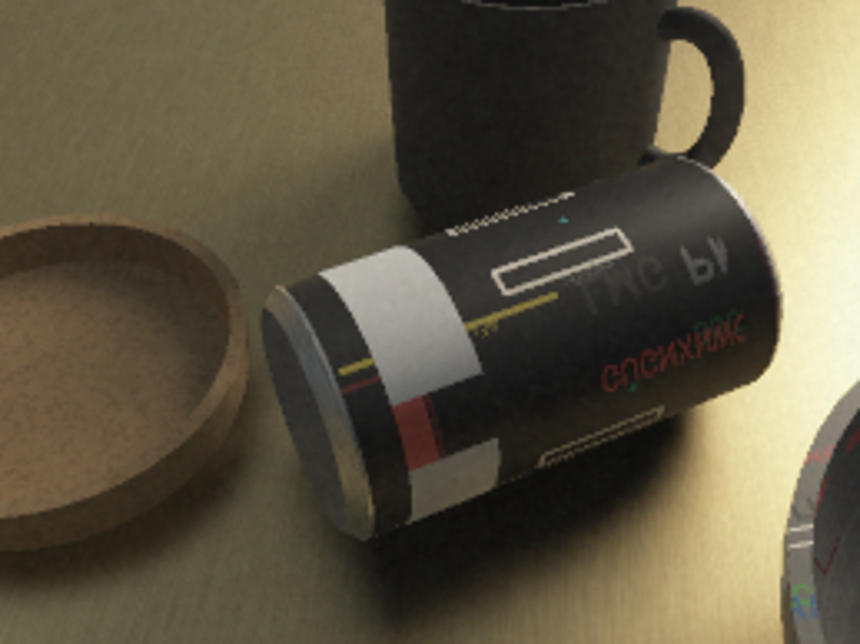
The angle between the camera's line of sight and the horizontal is 45 deg.
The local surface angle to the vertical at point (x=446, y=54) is 0 deg.
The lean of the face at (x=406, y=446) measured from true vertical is 26 deg.
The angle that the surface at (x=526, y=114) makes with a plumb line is 1 deg.
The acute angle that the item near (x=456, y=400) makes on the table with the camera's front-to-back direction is 66 deg.
